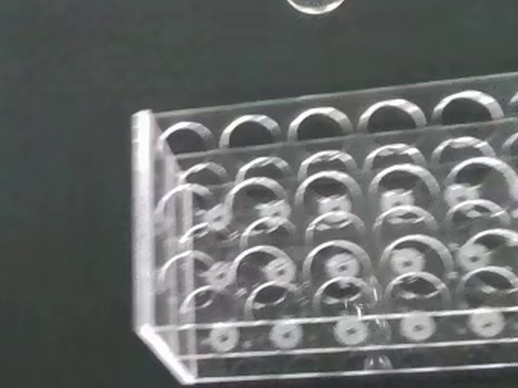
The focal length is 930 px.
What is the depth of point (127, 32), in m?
0.450
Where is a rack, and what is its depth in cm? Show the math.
Location: (384, 236)
Opposite edges: (365, 90), (381, 373)
Span in the image = √((381 − 365)² + (373 − 90)²) = 283 px
Real span ≈ 11.8 cm
Distance from the camera = focal length × real span / span in the image = 930 × 11.8 / 283 = 38.8 cm
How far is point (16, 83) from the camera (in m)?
0.451
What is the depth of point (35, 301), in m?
0.393
